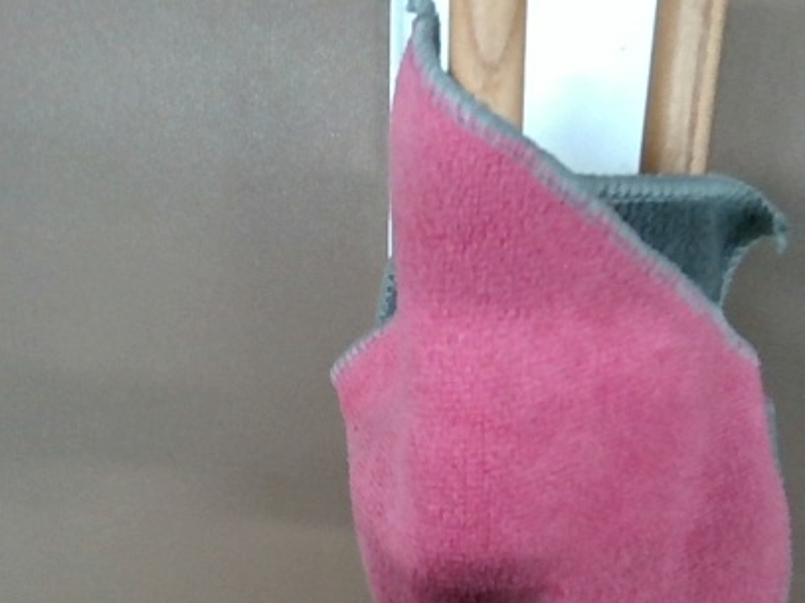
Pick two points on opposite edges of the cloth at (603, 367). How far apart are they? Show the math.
Actual size ≈ 10.5 cm
Opposite edges: (333, 373), (758, 364)
Apparent size = √((758 - 333)² + (373 - 364)²) = 425 px
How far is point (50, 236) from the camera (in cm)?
27.9
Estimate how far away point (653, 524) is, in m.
0.18
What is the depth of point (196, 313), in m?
0.29
